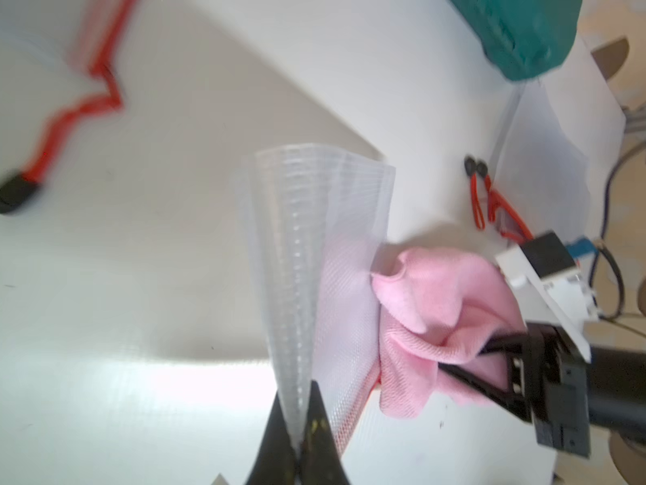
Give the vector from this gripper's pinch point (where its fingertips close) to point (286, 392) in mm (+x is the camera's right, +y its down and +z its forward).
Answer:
(-2, -7, -13)

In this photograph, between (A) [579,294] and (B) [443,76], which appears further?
(B) [443,76]

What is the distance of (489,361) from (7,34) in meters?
0.384

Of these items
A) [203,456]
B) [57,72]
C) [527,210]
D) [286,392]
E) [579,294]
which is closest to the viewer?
[286,392]

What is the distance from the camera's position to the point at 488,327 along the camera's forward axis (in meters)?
0.256

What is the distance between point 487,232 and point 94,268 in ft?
1.305

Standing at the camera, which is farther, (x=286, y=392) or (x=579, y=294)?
(x=579, y=294)

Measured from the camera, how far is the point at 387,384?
0.253 meters

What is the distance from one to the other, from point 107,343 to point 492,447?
0.510 meters

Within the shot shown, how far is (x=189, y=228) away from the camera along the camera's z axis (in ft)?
0.557

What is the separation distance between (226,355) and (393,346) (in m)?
0.146

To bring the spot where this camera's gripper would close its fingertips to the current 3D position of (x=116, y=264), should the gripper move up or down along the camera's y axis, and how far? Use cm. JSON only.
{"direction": "up", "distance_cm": 3.8}

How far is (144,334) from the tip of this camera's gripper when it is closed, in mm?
123

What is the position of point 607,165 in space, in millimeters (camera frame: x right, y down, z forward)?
(525, -134, 555)

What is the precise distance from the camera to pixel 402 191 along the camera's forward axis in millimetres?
270

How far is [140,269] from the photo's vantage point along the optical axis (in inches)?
6.15

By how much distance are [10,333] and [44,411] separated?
0.150 ft

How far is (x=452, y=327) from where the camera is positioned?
0.858ft

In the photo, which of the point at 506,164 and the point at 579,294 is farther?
the point at 506,164

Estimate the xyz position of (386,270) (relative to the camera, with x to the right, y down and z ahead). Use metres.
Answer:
(0.059, 0.025, 0.267)

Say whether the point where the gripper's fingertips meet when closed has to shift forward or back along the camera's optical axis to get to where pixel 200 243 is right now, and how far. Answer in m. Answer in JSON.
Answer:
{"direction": "forward", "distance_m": 0.079}

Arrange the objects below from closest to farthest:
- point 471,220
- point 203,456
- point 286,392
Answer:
point 286,392 < point 203,456 < point 471,220

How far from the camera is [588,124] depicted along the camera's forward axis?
49.0 cm

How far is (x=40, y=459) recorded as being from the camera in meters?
0.138

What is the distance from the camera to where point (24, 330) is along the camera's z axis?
0.129 meters

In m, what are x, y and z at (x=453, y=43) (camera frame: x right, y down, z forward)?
(0.132, -0.191, 0.290)

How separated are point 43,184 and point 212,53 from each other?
12.0cm
